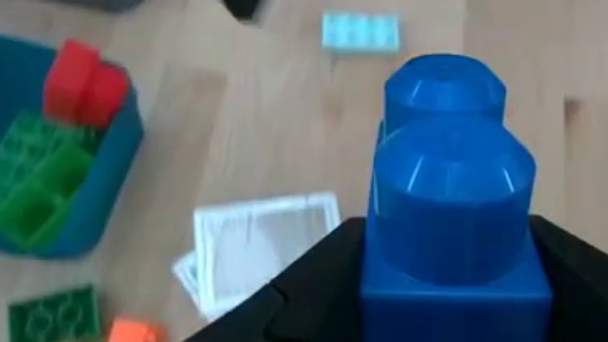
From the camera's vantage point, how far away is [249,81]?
0.419 meters

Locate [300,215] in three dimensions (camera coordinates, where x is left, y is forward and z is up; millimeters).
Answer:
(1, 345, -29)

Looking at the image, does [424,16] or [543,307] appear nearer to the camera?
[543,307]

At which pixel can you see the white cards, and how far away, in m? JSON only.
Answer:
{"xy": [259, 256], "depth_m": 0.337}

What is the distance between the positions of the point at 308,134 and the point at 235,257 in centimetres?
11.6

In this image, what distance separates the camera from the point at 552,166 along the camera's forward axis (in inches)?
15.62

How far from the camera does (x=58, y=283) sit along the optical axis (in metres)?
0.369

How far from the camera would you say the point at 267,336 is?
6.3 centimetres

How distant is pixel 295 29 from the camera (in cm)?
43.5

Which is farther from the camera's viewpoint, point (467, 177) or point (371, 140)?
point (371, 140)

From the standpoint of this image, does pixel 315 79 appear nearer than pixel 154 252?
No

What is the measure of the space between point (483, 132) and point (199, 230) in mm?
280

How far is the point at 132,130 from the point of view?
0.372m

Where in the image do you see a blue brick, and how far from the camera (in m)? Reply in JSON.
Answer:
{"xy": [446, 235], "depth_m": 0.077}

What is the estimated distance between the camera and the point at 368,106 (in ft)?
1.355

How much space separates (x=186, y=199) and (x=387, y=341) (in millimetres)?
318

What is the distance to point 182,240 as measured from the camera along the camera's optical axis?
0.378 m

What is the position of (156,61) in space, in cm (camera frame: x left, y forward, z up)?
(11.3, 42.3, 8.5)

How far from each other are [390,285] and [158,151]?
1.116 ft
